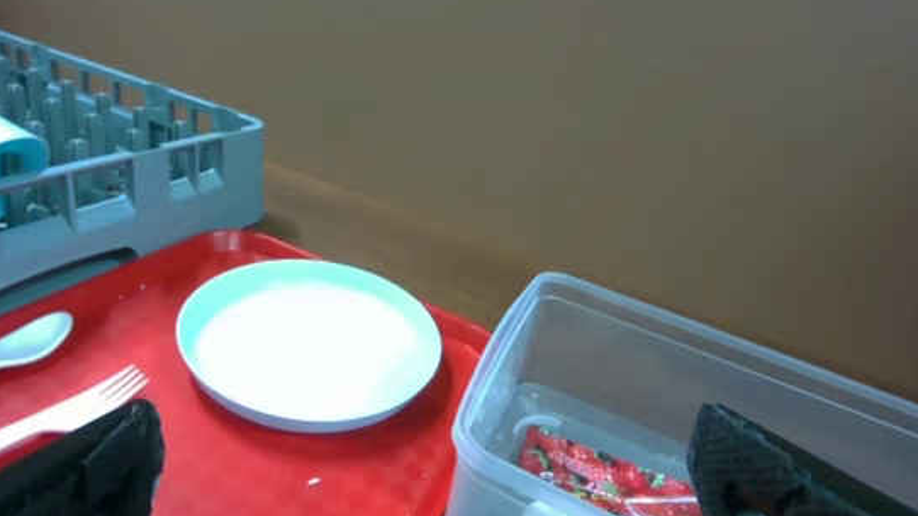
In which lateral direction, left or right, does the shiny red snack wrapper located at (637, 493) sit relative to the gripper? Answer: Right
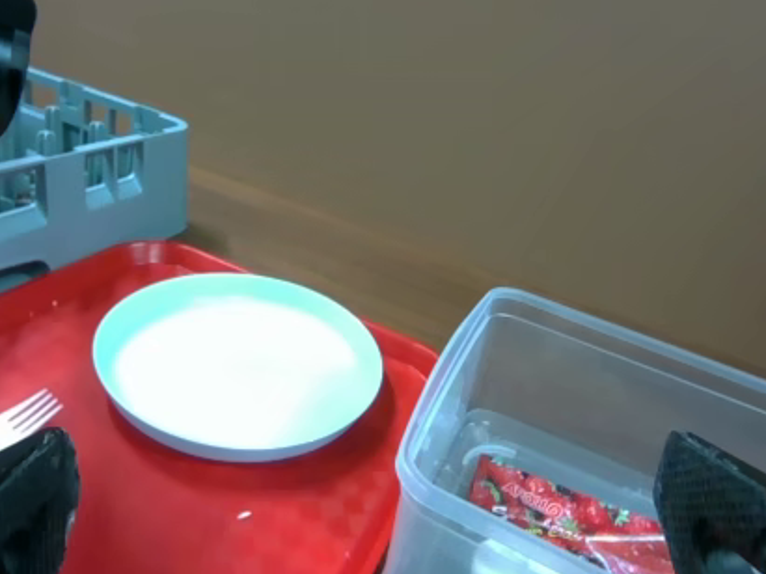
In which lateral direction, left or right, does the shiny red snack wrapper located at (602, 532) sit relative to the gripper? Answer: Right
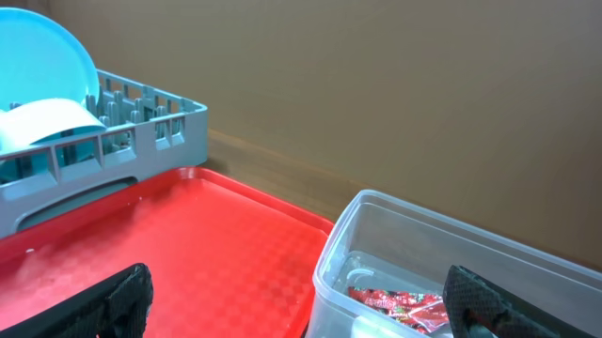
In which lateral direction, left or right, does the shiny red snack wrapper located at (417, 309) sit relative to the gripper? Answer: Right
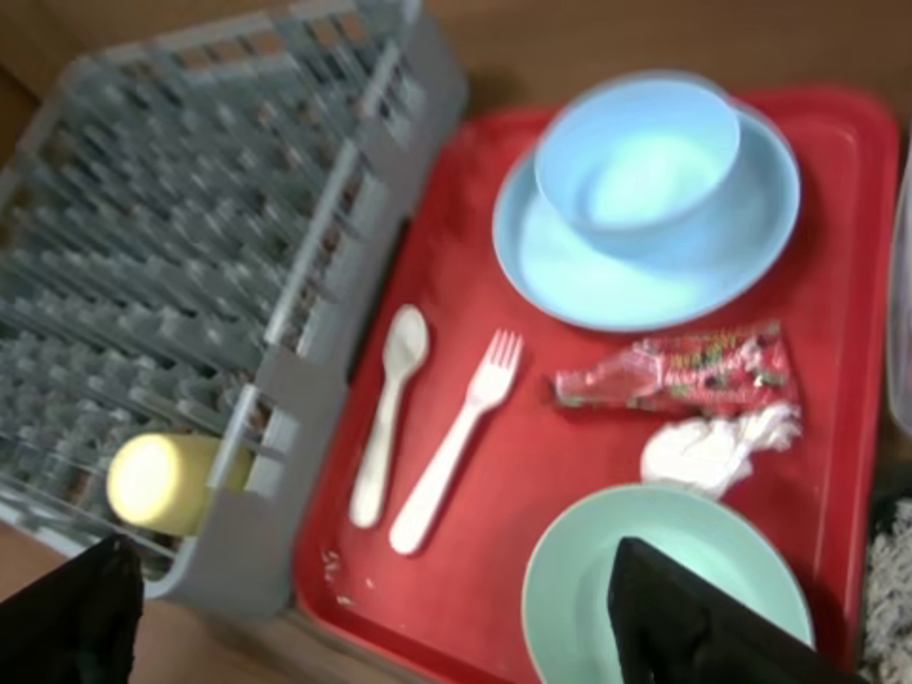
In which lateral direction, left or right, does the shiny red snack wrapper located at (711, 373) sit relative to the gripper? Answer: Right
